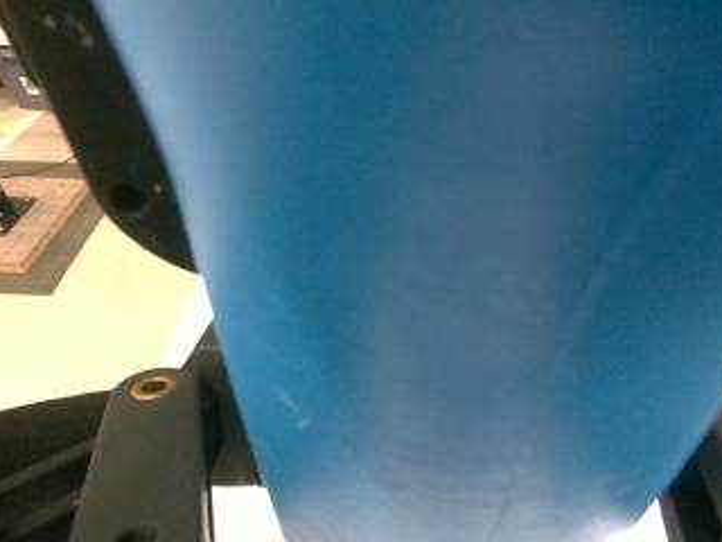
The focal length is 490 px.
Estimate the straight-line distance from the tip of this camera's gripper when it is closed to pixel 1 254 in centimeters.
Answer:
142.3

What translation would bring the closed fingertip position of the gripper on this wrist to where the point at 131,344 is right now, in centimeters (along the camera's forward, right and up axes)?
(93.5, -50.0, -14.9)

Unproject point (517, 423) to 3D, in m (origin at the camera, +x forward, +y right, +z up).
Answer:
(0.059, 0.019, -0.019)

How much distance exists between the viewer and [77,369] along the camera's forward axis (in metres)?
1.003

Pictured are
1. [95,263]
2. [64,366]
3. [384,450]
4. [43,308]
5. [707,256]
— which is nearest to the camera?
[707,256]

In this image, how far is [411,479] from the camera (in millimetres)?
68

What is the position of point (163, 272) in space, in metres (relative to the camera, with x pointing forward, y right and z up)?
(1.207, -0.486, -0.003)

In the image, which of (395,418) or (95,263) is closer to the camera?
(395,418)

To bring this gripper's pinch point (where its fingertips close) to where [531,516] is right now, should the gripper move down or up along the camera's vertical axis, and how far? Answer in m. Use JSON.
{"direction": "down", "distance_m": 0.028}

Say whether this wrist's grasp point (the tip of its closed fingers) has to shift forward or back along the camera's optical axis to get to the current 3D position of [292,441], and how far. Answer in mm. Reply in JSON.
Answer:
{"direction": "back", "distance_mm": 44}

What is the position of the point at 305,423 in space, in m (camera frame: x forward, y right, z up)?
(0.065, -0.007, -0.020)

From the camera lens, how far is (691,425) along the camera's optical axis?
0.061 meters

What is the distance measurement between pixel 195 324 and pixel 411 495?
0.305 m

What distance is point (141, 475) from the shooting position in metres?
0.063

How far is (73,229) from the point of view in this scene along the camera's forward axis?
1320 mm

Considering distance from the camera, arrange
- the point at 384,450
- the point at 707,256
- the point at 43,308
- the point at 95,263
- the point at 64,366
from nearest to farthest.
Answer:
the point at 707,256
the point at 384,450
the point at 64,366
the point at 43,308
the point at 95,263

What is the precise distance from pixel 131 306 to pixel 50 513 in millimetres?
1164

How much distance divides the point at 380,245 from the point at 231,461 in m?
0.057

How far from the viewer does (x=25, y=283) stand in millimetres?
1171

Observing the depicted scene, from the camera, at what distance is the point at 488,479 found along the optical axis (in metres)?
0.067

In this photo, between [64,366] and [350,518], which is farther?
[64,366]

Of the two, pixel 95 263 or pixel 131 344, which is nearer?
pixel 131 344

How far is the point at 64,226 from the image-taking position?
4.346ft

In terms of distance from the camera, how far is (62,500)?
69mm
